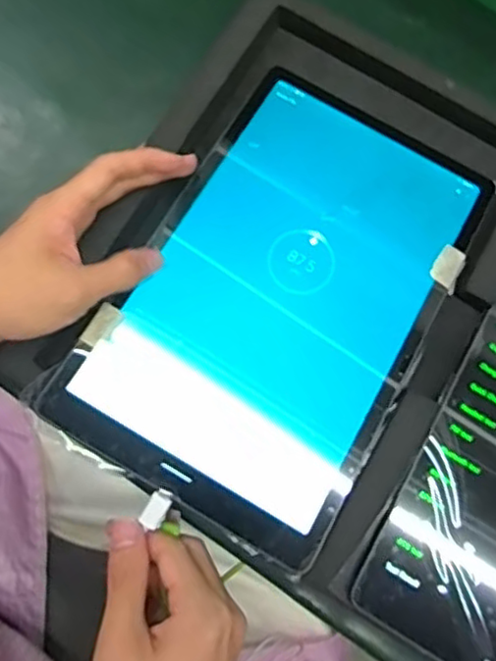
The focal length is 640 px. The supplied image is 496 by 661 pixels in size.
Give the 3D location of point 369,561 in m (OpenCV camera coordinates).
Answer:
(0.066, 0.117, 0.351)

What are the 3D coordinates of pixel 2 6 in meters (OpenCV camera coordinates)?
(-0.169, -0.227, 0.428)

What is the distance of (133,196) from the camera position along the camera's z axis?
1.220 ft

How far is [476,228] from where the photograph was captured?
374 mm

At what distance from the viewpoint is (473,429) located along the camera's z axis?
14.15 inches

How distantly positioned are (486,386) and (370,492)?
0.293ft

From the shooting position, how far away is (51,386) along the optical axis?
0.361 meters

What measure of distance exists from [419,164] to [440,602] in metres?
0.247

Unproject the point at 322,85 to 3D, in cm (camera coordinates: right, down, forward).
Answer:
(5.0, -16.4, 39.9)

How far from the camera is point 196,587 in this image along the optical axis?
1.097 ft

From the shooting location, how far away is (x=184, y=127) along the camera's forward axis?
375 millimetres

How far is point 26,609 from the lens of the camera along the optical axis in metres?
0.482

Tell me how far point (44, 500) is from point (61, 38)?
35.4 cm

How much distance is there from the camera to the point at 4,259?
1.084ft

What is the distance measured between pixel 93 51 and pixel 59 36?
2.6cm

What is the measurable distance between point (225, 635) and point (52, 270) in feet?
0.636

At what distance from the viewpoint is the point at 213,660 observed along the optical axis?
317 millimetres
